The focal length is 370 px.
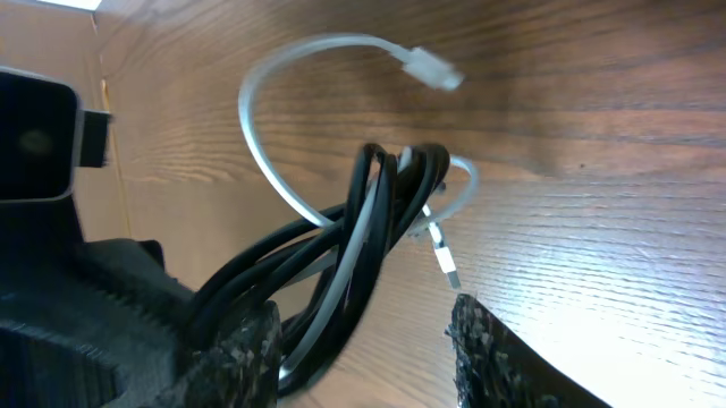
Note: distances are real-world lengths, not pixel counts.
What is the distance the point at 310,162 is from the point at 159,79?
371 millimetres

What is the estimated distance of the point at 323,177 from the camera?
0.326 meters

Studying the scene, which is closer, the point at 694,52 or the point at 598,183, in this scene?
the point at 694,52

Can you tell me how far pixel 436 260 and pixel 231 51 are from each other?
1.032 feet

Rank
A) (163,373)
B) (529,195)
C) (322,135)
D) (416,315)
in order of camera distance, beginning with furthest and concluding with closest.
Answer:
(322,135)
(416,315)
(529,195)
(163,373)

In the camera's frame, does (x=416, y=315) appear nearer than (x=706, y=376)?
No

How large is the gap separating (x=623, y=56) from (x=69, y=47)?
0.906 m

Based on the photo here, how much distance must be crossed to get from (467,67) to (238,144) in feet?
0.929

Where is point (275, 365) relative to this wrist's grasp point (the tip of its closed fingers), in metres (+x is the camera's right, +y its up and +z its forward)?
(-0.018, -0.001, -0.015)

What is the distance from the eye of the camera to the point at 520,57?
0.198 metres

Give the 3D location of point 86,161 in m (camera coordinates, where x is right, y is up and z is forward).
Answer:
(-0.105, 0.016, 0.140)

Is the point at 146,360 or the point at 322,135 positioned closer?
the point at 146,360

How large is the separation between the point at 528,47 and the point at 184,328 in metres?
0.204

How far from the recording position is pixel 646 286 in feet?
0.573

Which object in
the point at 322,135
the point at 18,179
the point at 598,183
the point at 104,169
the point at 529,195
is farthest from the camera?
the point at 104,169

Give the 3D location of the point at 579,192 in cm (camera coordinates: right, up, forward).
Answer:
(11.3, 0.5, 18.9)

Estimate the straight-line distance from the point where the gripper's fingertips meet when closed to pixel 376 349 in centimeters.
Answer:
23.7

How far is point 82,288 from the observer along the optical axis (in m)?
0.094

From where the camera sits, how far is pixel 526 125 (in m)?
0.201

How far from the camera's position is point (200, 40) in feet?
1.455

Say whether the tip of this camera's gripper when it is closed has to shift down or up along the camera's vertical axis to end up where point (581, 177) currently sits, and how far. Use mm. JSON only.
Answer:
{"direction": "up", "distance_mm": 48}

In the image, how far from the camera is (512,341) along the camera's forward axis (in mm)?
74

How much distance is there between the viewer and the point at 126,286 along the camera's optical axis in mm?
100

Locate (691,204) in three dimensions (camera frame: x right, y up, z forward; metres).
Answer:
(0.145, -0.001, 0.159)

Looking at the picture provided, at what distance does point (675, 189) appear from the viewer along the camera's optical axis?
0.162 meters

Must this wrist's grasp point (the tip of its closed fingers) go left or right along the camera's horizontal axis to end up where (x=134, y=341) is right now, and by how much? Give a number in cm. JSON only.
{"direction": "left", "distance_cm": 5.1}

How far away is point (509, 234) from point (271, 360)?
0.177 metres
